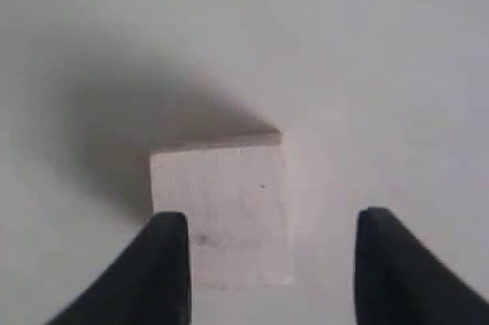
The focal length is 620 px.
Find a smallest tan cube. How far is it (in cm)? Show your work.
Position in the image: (226, 184)
Edge pixels: (214, 142), (229, 288)
Span in the image = sqrt((229 - 214)^2 + (288 - 142)^2) = 147 px
Physical span: about 4.2 cm
Depth = focal length * physical span / span in the image = 620 * 4.2 / 147 = 17.7 cm
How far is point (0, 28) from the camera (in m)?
0.219
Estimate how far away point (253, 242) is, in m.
0.176
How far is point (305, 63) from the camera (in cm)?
21.6
